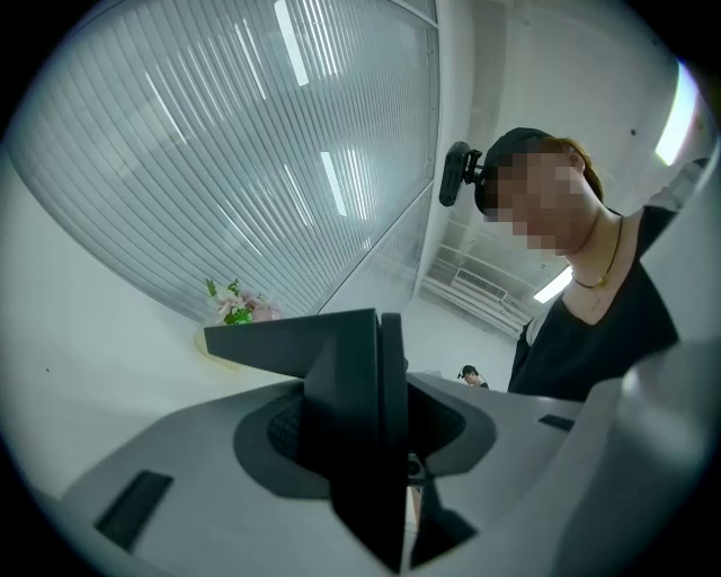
The distance from the camera to the spot at column 498, row 382 is 227.3 cm.
The distance between the lens and the spot at column 306, row 136 is 35.5 cm.
Between the spot at column 402, row 203 and the spot at column 338, row 233, the one that lies farther from the camera is the spot at column 402, row 203.
Along the camera's viewing axis, the spot at column 408, row 151 is 77.2 cm out.
